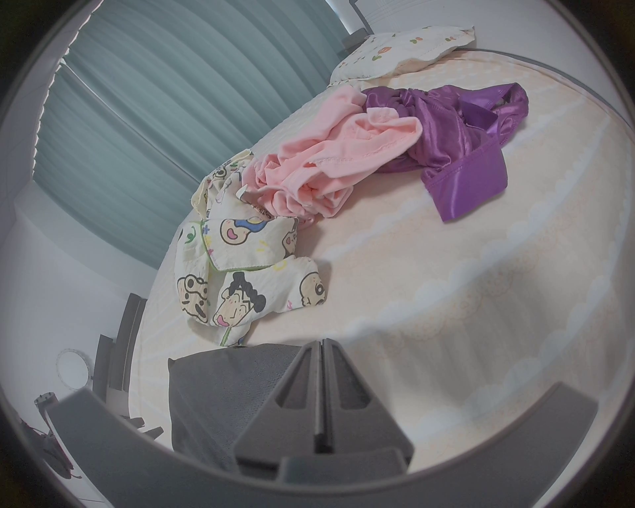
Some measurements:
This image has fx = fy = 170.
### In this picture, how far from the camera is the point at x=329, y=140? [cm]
It's roughly 15.0cm from the lens.

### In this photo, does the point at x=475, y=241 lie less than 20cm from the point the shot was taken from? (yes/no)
Yes.

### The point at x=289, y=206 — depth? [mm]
Its depth is about 178mm.

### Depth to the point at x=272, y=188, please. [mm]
Around 165mm.

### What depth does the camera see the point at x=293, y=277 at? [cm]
13.7cm.

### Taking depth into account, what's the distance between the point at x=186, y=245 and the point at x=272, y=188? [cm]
They're about 10.6cm apart.

